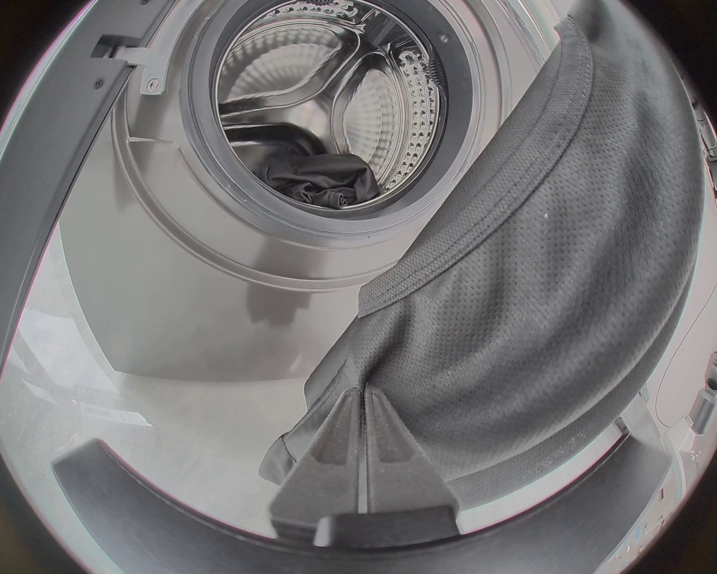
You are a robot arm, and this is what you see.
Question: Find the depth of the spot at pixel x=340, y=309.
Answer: about 0.280 meters

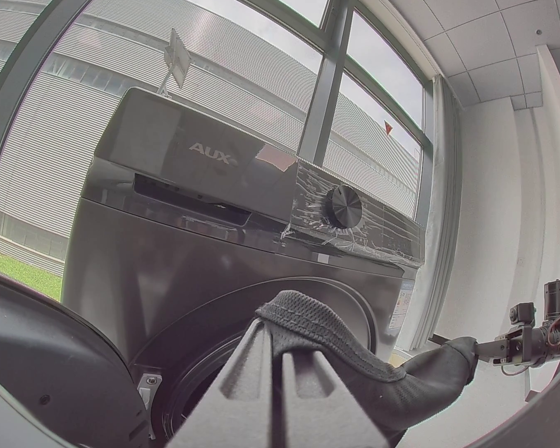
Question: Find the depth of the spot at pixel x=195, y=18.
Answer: about 0.787 meters

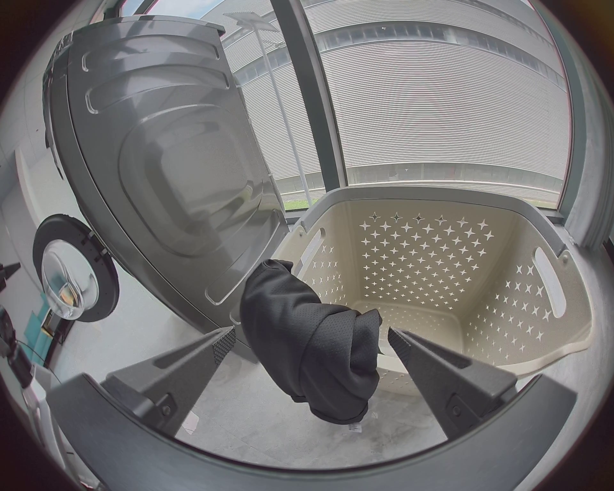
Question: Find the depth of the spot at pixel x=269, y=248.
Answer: about 0.435 meters

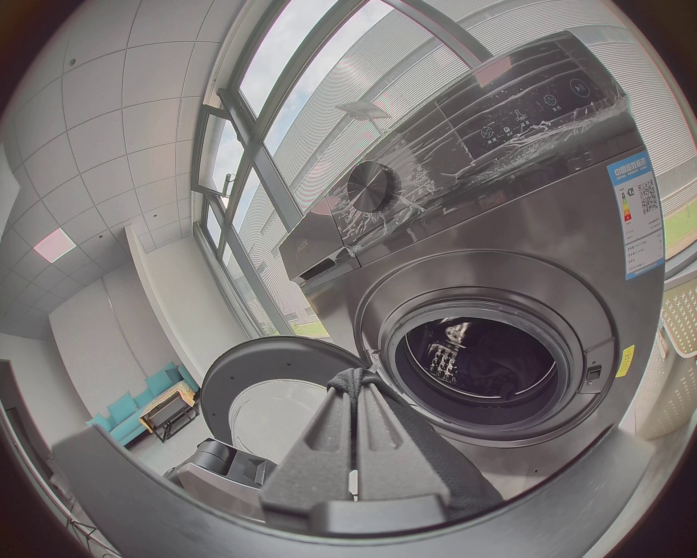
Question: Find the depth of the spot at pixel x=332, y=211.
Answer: about 0.265 meters

